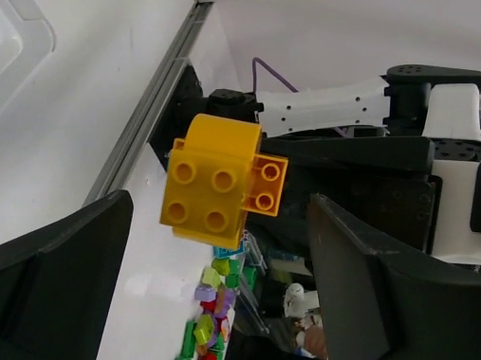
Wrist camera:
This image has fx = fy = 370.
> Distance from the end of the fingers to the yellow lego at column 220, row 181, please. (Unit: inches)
0.8
